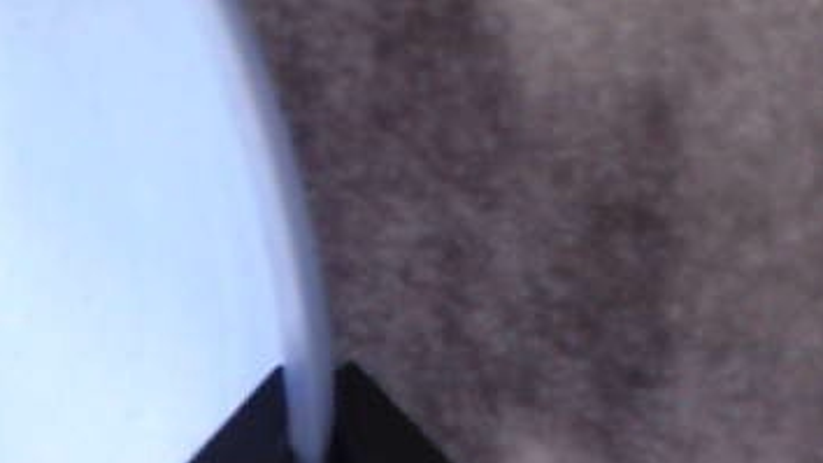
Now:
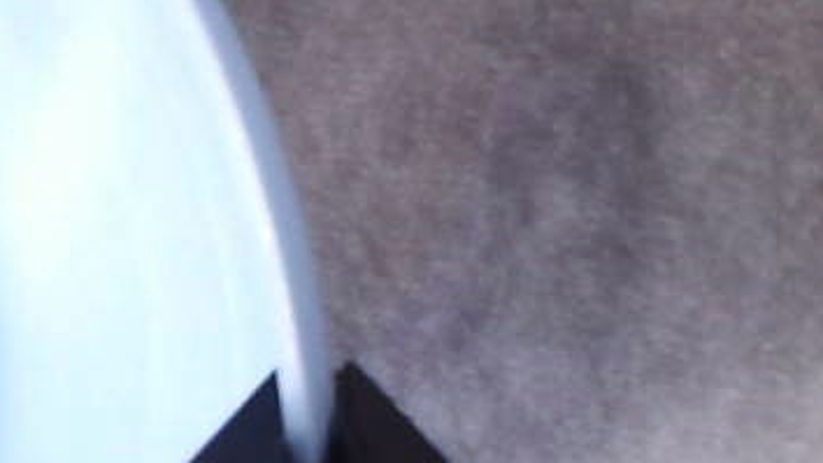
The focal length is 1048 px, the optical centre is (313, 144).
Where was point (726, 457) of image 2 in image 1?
hidden
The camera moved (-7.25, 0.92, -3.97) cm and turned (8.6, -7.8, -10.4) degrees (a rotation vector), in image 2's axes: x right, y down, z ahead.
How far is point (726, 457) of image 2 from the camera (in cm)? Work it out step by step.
Match in image 1: hidden, so can't triangulate
Depth by eye ≈ 18.0 cm
